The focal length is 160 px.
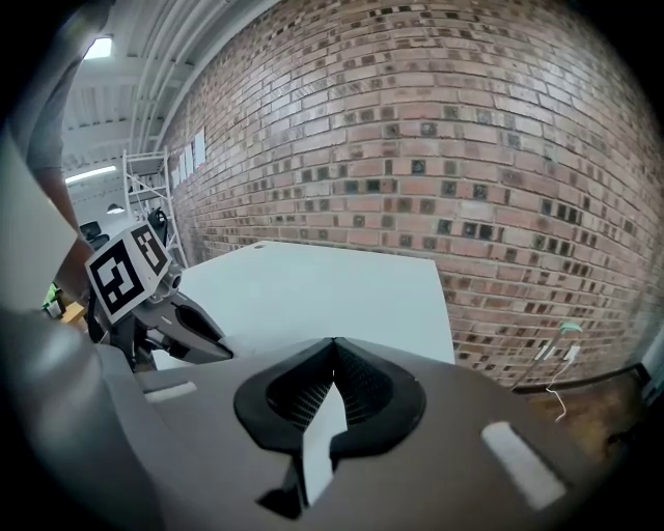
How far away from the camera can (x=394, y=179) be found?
1.455 feet

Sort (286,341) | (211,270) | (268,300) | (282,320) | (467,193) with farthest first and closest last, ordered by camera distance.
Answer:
1. (211,270)
2. (467,193)
3. (268,300)
4. (282,320)
5. (286,341)

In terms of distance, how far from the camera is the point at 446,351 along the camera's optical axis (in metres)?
0.17

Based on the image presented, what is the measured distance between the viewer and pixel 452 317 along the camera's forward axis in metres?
0.50

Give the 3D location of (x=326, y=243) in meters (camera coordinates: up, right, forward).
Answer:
(0.078, -0.031, 0.642)

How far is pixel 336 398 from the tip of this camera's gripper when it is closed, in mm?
95

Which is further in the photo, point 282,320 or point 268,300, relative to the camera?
point 268,300

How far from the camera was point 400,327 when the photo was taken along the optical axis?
223 mm

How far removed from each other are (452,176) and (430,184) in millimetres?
74

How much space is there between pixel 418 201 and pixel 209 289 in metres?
0.66

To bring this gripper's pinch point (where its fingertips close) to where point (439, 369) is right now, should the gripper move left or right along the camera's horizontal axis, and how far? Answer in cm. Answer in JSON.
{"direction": "right", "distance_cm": 5.2}

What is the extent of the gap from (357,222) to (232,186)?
31.48 inches

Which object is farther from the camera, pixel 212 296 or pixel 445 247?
pixel 445 247

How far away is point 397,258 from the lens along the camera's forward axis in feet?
1.59

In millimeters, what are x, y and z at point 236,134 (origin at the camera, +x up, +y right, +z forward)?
(723, -553, 649)

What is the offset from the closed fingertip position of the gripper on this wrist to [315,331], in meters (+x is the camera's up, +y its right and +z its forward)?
(-0.055, -0.020, 0.122)

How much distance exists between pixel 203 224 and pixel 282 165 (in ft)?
3.59

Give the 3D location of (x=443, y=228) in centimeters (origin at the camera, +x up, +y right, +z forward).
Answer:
(10.4, 34.5, 42.6)

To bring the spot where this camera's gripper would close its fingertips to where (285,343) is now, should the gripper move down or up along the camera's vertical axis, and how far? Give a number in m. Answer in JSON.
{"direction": "down", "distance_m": 0.065}

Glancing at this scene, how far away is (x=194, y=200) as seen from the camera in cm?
111.6

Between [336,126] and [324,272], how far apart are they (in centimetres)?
51.1

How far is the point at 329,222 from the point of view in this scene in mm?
602

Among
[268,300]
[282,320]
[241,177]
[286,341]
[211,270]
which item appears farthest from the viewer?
[241,177]

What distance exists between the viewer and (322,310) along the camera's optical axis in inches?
10.81

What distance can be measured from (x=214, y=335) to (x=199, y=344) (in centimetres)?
3.8

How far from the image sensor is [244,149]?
0.66 m

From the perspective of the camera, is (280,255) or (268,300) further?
(280,255)
